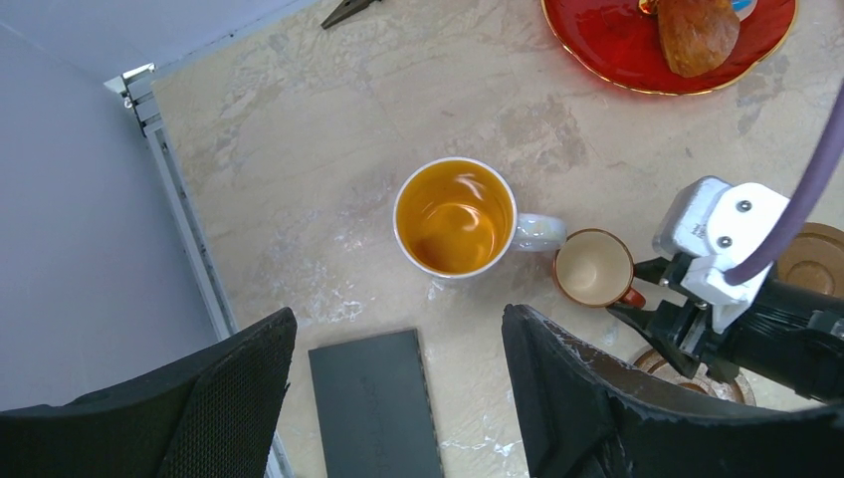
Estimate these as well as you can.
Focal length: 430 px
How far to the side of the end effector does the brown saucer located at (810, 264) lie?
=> Right by 35.2 cm.
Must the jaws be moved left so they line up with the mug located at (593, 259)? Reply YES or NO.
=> NO.
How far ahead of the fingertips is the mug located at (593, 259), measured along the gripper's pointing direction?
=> 15.1 cm.
